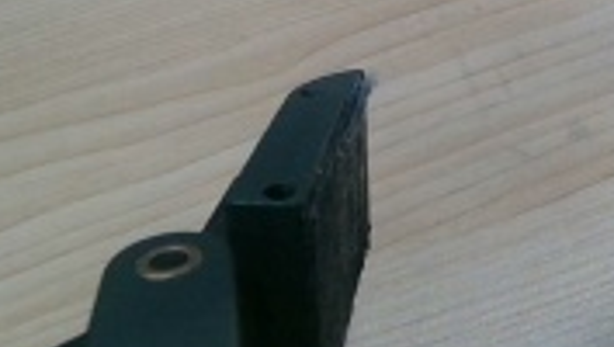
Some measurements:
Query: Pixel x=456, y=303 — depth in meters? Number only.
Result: 0.169
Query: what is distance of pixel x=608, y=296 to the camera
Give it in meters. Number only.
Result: 0.159
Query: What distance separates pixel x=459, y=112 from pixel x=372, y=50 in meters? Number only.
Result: 0.036
